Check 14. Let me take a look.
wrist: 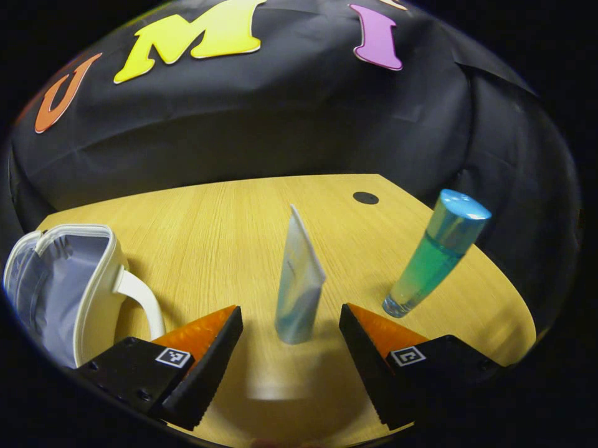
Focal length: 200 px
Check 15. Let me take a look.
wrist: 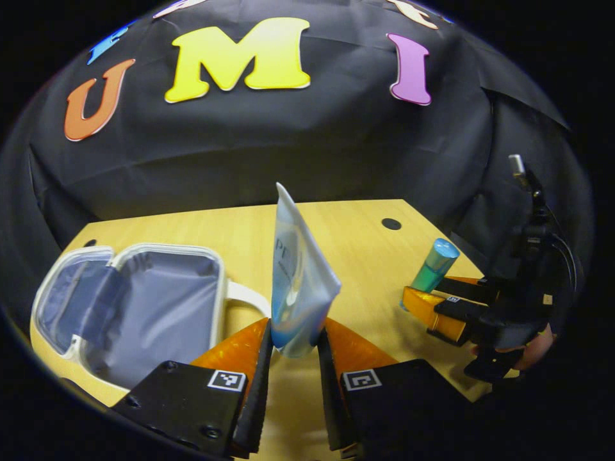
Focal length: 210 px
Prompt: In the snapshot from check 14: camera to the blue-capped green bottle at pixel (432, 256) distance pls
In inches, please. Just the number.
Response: 4.4

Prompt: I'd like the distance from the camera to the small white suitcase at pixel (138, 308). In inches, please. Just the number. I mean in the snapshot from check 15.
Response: 8.5

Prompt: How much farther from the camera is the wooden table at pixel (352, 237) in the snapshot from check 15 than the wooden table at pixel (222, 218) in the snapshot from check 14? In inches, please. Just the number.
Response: 5.4

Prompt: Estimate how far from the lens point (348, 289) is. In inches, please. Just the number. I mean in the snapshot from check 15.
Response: 12.6

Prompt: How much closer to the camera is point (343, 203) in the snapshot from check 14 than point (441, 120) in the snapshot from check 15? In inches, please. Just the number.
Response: 3.9

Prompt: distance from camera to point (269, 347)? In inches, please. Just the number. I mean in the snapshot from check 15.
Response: 3.9

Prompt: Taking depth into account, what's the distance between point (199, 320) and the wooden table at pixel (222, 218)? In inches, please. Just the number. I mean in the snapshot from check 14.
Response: 8.7

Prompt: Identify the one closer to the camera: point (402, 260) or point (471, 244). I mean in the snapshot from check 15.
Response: point (402, 260)

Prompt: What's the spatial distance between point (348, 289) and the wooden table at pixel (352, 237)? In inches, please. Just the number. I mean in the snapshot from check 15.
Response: 6.1

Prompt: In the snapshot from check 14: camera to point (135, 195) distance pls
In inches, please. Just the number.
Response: 14.3

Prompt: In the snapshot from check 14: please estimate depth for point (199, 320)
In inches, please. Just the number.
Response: 4.2

